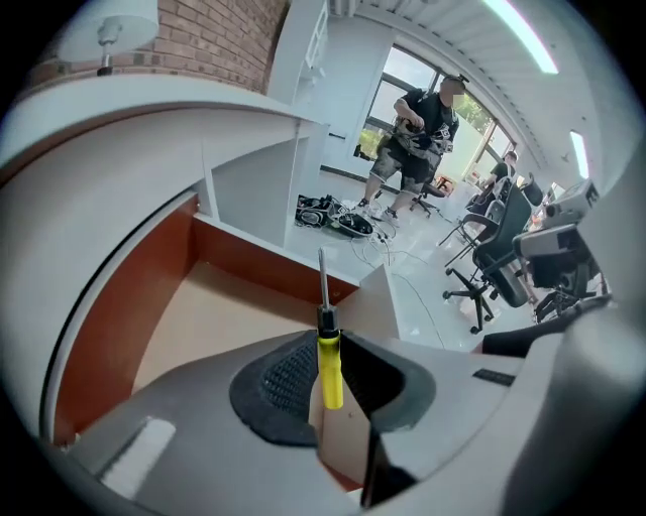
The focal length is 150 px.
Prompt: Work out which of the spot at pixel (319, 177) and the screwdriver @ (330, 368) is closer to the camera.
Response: The screwdriver @ (330, 368)

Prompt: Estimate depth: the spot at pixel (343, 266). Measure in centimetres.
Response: Approximately 103.0 cm

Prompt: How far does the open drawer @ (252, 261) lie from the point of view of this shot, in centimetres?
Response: Approximately 21.7 cm

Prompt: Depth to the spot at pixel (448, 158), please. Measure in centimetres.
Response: Approximately 234.6 cm

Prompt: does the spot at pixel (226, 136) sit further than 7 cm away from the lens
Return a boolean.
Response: True

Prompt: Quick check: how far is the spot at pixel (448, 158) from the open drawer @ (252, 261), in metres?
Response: Approximately 3.978 m

